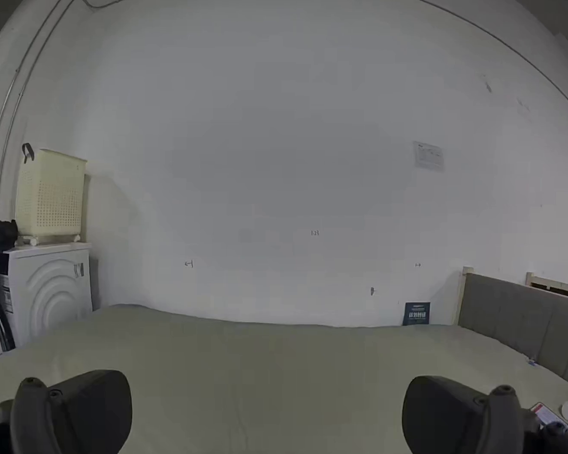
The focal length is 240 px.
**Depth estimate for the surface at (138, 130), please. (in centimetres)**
Depth: 122.0cm.

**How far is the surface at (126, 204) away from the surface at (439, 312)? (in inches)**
Looks like 77.0in.

